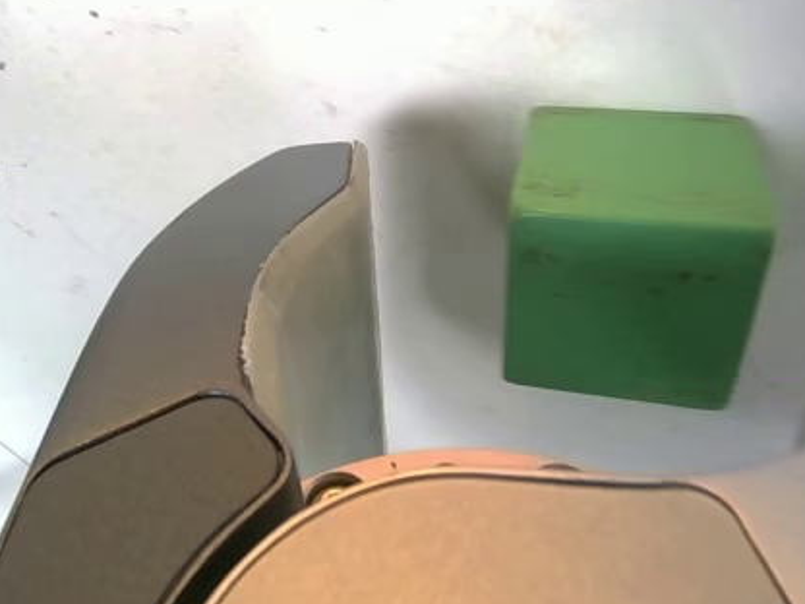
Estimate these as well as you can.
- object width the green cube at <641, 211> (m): 0.037
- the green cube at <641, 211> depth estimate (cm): 11.3
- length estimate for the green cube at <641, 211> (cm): 5.4
